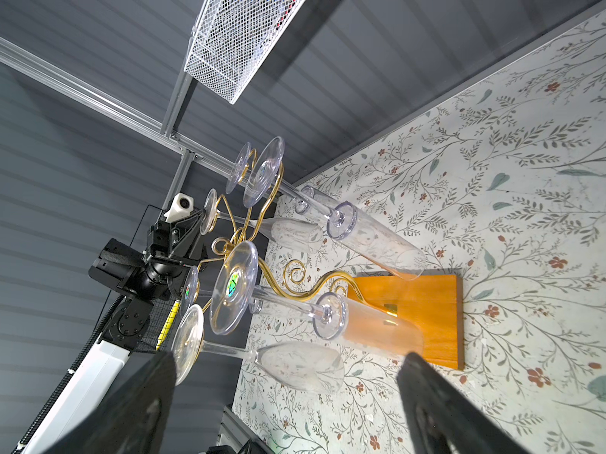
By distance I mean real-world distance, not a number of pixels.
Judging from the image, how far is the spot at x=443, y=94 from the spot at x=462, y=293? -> approx. 417 mm
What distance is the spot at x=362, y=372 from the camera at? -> approx. 479 mm
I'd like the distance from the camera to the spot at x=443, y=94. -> approx. 575 mm
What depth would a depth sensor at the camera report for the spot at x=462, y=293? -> approx. 391 mm
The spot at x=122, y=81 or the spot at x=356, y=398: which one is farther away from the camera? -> the spot at x=122, y=81
